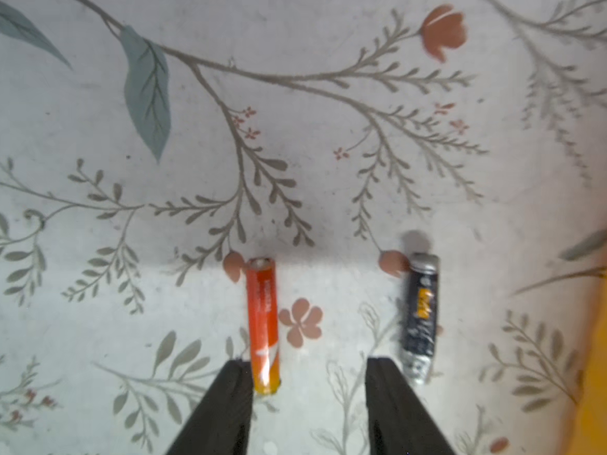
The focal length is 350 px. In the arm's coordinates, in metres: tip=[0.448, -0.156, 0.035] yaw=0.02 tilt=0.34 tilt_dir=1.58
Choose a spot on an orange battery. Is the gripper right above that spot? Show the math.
Orange battery: at (260, 270)
Where the gripper would land: (318, 314)
Error right in the image: about -0.020 m
Error up in the image: about 0.018 m
Image right, in the arm's axes = (cos(yaw), sin(yaw)) = (cos(0.02), sin(0.02)) = (1.000, 0.020)
Image up, in the arm's axes = (-sin(yaw), cos(yaw)) = (-0.020, 1.000)
Move = error right * image right + error up * image up = -0.020 * (1.000, 0.020) + 0.018 * (-0.020, 1.000) = (-0.020, 0.018) m
Goal = tip + move = (0.448, -0.156) + (-0.020, 0.018) = (0.428, -0.138) m
Length of the move = sqrt((-0.020)^2 + 0.018^2) = 0.027 m
Lined up (within 0.02 m)? 0.027 >= 0.02, so no
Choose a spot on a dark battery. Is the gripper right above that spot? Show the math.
Dark battery: at (423, 279)
Where the gripper would land: (318, 314)
Error right in the image: about 0.035 m
Error up in the image: about 0.015 m
Image right, in the arm's axes = (cos(yaw), sin(yaw)) = (cos(0.02), sin(0.02)) = (1.000, 0.020)
Image up, in the arm's axes = (-sin(yaw), cos(yaw)) = (-0.020, 1.000)
Move = error right * image right + error up * image up = 0.035 * (1.000, 0.020) + 0.015 * (-0.020, 1.000) = (0.035, 0.016) m
Goal = tip + move = (0.448, -0.156) + (0.035, 0.016) = (0.483, -0.140) m
Length of the move = sqrt(0.035^2 + 0.016^2) = 0.038 m
Lined up (within 0.02 m)? 0.038 >= 0.02, so no
